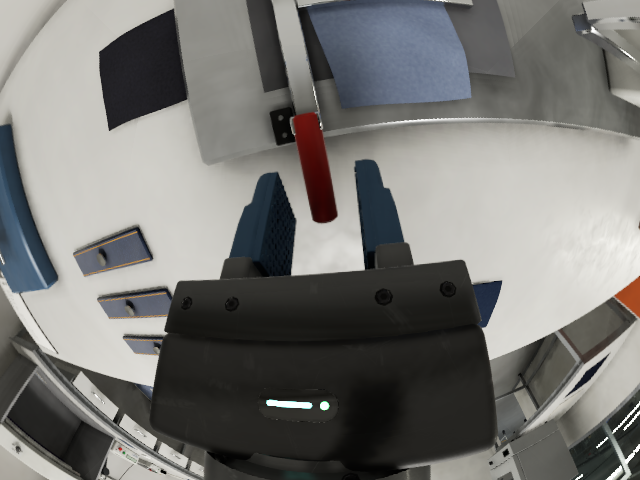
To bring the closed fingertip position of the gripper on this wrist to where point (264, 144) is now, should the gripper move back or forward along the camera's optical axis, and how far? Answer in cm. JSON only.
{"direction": "forward", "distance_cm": 3.2}

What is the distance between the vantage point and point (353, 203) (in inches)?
8.25

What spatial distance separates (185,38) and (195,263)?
21.2cm

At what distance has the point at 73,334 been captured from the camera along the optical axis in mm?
334

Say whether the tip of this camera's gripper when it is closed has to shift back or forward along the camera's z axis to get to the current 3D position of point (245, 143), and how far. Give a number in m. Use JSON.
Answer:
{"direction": "forward", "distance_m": 0.031}

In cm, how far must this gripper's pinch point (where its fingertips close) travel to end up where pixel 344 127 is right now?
6.0

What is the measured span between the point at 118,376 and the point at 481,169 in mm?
753

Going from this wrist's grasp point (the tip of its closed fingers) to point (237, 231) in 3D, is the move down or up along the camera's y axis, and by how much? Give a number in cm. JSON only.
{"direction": "down", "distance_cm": 2.1}

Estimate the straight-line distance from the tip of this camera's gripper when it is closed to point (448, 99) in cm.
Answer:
11.8

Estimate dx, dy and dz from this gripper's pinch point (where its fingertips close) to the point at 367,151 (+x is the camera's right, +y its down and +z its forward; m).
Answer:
(0.037, -0.047, 0.061)

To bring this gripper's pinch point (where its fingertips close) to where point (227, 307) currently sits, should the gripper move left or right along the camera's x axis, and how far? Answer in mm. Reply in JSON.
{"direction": "left", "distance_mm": 28}

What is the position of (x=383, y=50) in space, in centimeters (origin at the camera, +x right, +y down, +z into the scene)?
(4.3, -12.7, 13.0)

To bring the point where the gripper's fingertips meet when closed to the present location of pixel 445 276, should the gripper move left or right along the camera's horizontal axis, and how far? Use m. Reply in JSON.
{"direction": "right", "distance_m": 0.033}

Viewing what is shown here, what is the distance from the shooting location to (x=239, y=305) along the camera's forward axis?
2.68 inches

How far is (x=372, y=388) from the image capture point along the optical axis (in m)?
0.05

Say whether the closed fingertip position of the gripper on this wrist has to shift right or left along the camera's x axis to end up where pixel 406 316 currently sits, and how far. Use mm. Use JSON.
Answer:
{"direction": "right", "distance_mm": 20}

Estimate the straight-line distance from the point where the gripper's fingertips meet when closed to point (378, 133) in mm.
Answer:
94

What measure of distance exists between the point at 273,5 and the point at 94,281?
402 millimetres

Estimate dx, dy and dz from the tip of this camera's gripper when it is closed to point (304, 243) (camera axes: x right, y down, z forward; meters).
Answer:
(-0.015, 0.028, 0.097)

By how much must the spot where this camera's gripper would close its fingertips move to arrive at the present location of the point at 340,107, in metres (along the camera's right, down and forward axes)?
(0.012, -0.064, 0.020)
